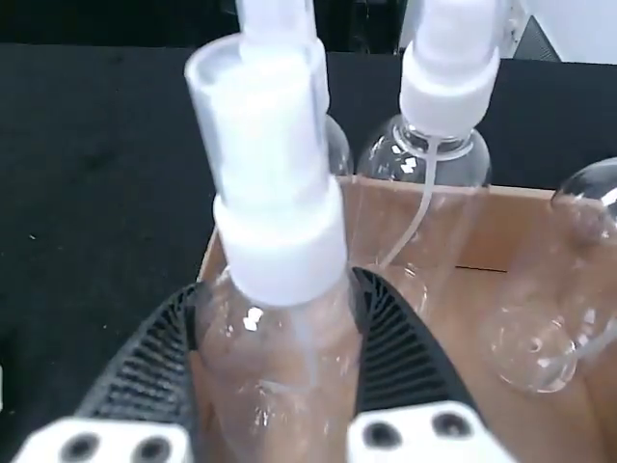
1. I wonder if the point at (x=555, y=375) is further away from the camera than the point at (x=180, y=365). (Y/N)
Y
2. What depth does the camera see the point at (x=586, y=385) at?
7.0 inches
3. Who's closer to the camera, the point at (x=103, y=443) or the point at (x=193, y=253)?
The point at (x=103, y=443)
4. How far does the camera sit from the point at (x=473, y=250)?
8.2 inches
5. Find the depth of the point at (x=189, y=141).
11.0 inches
